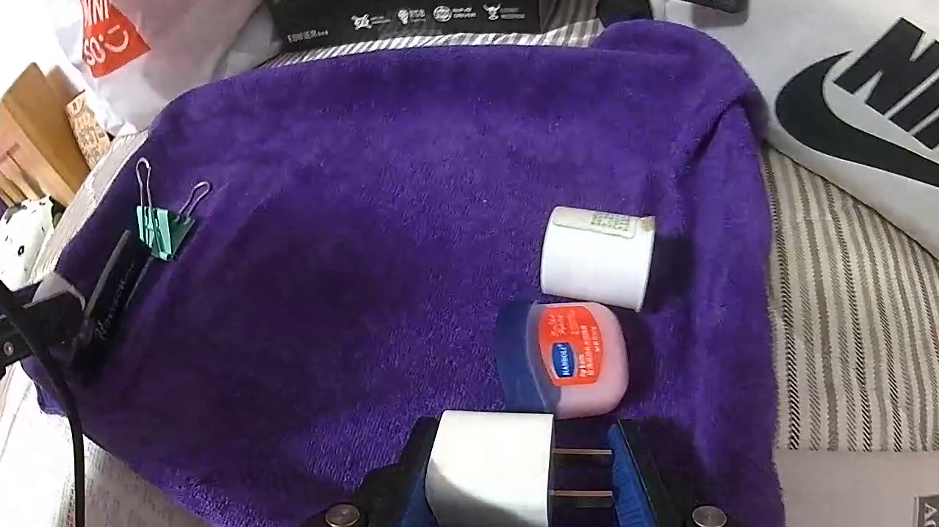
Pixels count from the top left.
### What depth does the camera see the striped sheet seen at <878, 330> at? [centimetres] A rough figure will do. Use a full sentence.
The striped sheet seen at <878, 330> is at a depth of 14 centimetres.

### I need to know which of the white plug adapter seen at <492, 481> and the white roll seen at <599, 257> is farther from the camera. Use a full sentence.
Between the white plug adapter seen at <492, 481> and the white roll seen at <599, 257>, the greater distance from the camera belongs to the white roll.

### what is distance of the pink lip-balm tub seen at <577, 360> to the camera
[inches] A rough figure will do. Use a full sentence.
The z-distance from the camera to the pink lip-balm tub seen at <577, 360> is 5 inches.

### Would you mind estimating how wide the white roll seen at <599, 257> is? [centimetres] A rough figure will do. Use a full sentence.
From the image, the width of the white roll seen at <599, 257> is estimated at 3 centimetres.

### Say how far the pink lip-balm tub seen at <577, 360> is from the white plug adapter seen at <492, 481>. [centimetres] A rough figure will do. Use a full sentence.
The distance from the pink lip-balm tub seen at <577, 360> to the white plug adapter seen at <492, 481> is 4 centimetres.

